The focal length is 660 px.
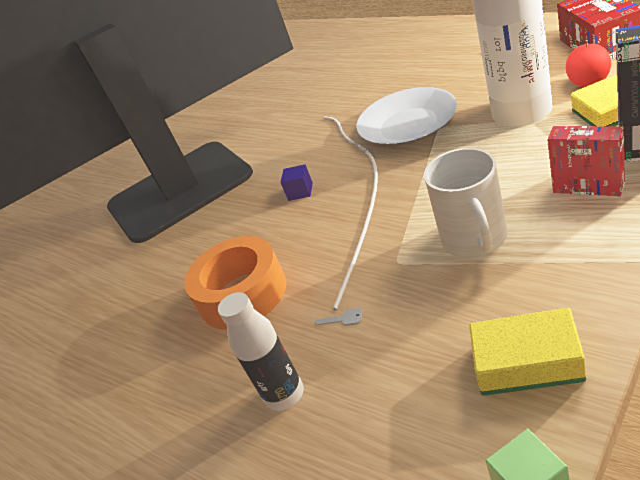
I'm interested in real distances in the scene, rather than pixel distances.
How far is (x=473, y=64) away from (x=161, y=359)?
709 millimetres

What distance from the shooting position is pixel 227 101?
1.306 metres

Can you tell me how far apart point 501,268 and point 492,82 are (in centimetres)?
31.3

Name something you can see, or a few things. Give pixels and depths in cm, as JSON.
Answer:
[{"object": "mug", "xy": [467, 202], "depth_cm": 71.0}, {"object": "key", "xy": [345, 318], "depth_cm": 74.8}, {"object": "box", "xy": [596, 21], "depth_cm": 96.1}]

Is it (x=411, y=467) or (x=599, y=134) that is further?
(x=599, y=134)

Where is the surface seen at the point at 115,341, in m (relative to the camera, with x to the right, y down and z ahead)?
(-0.259, 0.129, 0.852)

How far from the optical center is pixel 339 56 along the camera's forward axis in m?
1.308

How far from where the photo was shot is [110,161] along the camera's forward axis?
1.260 m

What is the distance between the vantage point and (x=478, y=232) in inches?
29.00

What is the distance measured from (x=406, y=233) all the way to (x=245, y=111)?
1.765 ft

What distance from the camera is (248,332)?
0.618 meters

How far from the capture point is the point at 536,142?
892 millimetres

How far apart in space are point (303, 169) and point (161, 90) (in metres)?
0.251

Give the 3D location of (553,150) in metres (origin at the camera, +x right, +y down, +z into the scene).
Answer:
(0.275, -0.105, 0.760)

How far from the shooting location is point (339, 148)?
1041 mm

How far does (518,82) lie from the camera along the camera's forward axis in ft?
2.915

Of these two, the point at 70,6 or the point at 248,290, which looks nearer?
the point at 248,290

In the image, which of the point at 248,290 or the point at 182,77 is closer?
the point at 248,290
